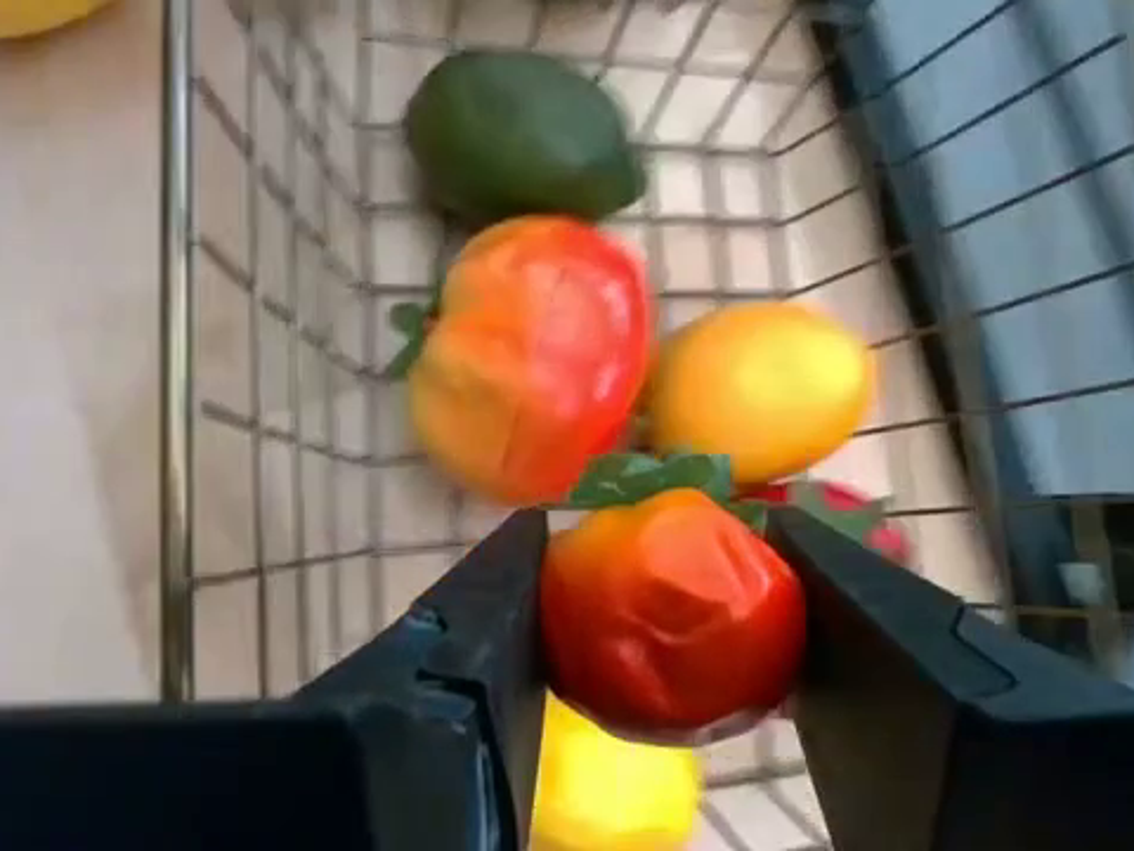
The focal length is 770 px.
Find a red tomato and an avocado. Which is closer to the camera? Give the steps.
Red tomato: at (674, 620), depth ≈ 8.2 cm
Avocado: at (520, 133), depth ≈ 22.4 cm
Compare the depths: 8.2 < 22.4
Closer to the camera: red tomato
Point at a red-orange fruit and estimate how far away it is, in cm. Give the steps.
Location: (535, 355)
Edges: (481, 494), (586, 223)
Size in the image = √((586 - 481)² + (494 - 223)²) = 291 px
Physical size ≈ 7.8 cm
Distance from the camera = focal length × physical size / size in the image = 770 × 7.8 / 291 = 20.6 cm
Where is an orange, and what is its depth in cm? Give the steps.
Location: (761, 391)
Edges: (663, 348), (857, 428)
Size in the image = √((857 - 663)² + (428 - 348)²) = 210 px
Physical size ≈ 6.7 cm
Distance from the camera = focal length × physical size / size in the image = 770 × 6.7 / 210 = 24.6 cm
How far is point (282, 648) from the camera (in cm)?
23.3
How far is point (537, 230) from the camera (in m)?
0.203
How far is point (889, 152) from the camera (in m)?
0.301
